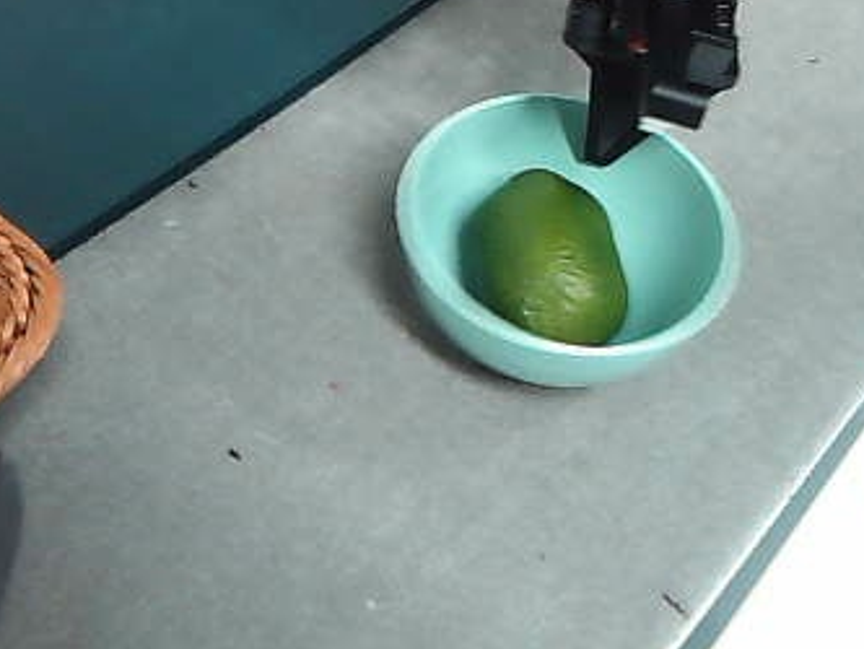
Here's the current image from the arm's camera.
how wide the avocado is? Best guess: 0.051 meters.
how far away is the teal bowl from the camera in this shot 0.408 meters.
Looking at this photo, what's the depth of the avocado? I'd say 0.423 meters.
